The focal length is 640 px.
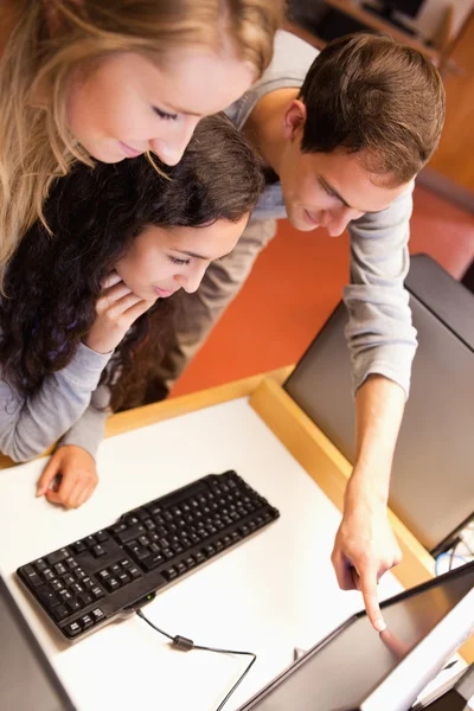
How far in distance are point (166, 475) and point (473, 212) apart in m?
3.86

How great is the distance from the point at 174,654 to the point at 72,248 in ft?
1.60

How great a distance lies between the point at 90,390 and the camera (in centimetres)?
84

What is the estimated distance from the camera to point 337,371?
1.11m

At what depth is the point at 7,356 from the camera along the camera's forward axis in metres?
0.81

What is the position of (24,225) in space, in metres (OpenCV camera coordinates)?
(-0.24, -0.15, 0.73)

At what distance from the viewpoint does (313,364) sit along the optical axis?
1.13m

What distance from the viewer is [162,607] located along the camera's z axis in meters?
0.77

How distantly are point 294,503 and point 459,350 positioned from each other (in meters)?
0.35

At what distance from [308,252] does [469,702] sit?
2.56 meters

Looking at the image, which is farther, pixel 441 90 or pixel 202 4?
pixel 441 90

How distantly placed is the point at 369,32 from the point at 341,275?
79.4 inches

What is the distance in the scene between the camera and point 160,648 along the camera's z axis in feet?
2.39

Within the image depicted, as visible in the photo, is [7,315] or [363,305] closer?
[7,315]

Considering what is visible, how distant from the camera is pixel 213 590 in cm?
82

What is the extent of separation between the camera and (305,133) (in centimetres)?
90

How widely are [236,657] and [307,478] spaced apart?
1.20ft

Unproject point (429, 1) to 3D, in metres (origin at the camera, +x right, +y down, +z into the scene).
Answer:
(1.29, -2.37, 4.28)

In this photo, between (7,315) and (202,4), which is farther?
(7,315)

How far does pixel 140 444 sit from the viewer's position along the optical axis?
0.97 metres

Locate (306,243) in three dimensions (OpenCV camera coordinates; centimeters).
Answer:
(33, -53, 301)

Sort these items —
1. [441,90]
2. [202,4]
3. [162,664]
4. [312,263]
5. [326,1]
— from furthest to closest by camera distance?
1. [326,1]
2. [312,263]
3. [441,90]
4. [162,664]
5. [202,4]

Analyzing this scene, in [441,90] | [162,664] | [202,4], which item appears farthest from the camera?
[441,90]
